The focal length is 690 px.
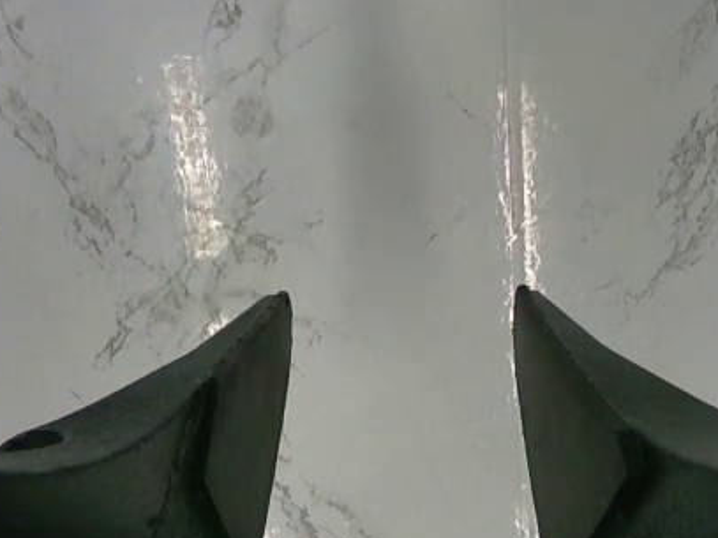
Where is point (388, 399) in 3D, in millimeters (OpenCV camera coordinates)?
(11, 44, 240)

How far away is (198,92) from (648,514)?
17.9 cm

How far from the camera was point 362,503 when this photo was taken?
253mm

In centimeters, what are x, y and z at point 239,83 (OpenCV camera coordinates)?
(-3.6, -5.6, 20.8)

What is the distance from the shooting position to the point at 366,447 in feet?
0.806

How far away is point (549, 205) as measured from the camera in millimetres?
219

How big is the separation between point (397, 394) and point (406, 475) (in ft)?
0.105

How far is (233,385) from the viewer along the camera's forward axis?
0.104 meters

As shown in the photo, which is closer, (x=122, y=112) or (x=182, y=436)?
(x=182, y=436)

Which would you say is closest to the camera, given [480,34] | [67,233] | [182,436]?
[182,436]

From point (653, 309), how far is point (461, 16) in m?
0.117

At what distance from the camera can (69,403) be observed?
9.49 inches

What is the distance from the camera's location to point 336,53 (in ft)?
0.673

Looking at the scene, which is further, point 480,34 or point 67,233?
point 67,233

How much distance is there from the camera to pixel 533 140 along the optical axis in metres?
0.212

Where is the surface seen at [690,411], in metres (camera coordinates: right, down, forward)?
(0.042, 0.018, 0.086)

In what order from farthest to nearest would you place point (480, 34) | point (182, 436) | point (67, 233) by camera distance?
point (67, 233) > point (480, 34) > point (182, 436)

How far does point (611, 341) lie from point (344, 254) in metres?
0.096

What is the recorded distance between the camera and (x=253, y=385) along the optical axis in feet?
0.379

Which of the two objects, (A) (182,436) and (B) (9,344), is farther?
(B) (9,344)

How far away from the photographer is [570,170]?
0.215 meters

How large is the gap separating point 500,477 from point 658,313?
0.265 feet
